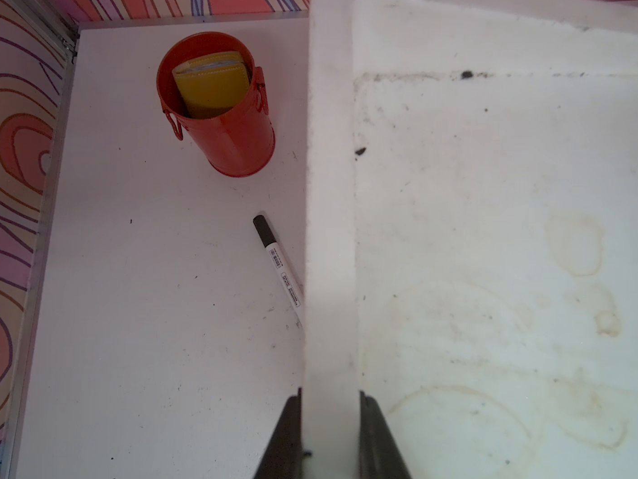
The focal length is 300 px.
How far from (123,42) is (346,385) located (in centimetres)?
55.0

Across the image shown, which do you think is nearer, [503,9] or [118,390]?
[503,9]

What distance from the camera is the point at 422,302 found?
112 mm

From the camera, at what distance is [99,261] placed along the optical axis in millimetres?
368

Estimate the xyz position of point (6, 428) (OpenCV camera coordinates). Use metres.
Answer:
(-0.367, 0.209, 0.362)

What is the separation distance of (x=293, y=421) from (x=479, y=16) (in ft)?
0.484

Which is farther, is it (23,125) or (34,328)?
(23,125)

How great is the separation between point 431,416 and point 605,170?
0.121 metres

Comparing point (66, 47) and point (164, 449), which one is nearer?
point (164, 449)

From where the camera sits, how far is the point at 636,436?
0.106m

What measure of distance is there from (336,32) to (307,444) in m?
0.120

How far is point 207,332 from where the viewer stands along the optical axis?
0.343 m

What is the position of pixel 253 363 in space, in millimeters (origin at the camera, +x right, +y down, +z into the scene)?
(-71, 127, 333)

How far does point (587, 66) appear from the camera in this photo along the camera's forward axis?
13.1 centimetres

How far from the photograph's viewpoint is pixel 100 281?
1.190ft

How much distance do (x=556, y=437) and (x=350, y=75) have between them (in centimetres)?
13.9

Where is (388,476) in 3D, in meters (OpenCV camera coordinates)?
(0.014, 0.046, 0.061)

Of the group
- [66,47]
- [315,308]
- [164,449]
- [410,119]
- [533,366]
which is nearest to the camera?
[315,308]

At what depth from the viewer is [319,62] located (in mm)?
104

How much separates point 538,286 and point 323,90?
0.106 m

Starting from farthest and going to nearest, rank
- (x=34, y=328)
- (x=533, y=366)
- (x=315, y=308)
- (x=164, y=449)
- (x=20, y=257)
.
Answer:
1. (x=20, y=257)
2. (x=34, y=328)
3. (x=164, y=449)
4. (x=533, y=366)
5. (x=315, y=308)

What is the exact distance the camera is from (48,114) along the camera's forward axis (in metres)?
0.450

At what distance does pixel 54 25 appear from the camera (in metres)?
0.445
